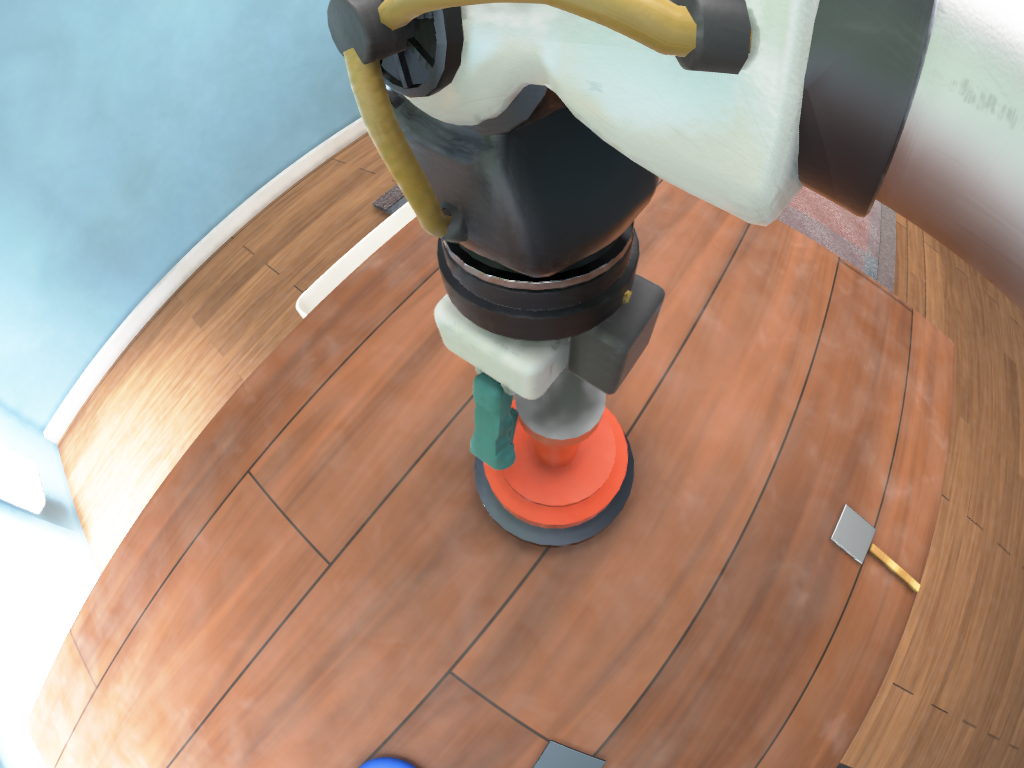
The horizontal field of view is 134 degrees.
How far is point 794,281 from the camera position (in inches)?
15.50

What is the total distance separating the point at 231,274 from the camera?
167.5 cm

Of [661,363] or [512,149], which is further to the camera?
[661,363]

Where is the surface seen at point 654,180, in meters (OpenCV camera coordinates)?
(0.041, -0.059, 0.113)

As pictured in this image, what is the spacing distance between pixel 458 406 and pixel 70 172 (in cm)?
201.8

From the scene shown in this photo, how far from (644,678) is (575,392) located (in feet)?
0.695

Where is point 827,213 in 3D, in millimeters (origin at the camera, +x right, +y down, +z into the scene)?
(1523, -823, 1611)

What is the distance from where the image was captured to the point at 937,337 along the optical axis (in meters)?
0.350

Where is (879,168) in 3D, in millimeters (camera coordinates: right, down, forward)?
(41, -24, 32)

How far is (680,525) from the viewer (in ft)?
0.966

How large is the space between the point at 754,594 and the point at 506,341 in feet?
0.907

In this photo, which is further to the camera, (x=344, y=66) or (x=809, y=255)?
(x=344, y=66)

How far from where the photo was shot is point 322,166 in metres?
2.009

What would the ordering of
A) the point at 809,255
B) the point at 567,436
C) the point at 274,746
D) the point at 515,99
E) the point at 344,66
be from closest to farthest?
the point at 515,99
the point at 567,436
the point at 274,746
the point at 809,255
the point at 344,66

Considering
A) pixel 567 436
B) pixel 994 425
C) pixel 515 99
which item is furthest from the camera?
pixel 994 425

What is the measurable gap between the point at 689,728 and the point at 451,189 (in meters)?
0.345

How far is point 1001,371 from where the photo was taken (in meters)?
1.175

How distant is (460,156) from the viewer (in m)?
0.088

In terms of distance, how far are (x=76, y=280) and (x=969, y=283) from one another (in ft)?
14.731

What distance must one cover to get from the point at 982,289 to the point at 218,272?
410.4 cm

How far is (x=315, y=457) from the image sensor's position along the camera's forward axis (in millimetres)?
338

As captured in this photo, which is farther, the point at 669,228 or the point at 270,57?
the point at 270,57

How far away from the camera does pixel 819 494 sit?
0.292 m
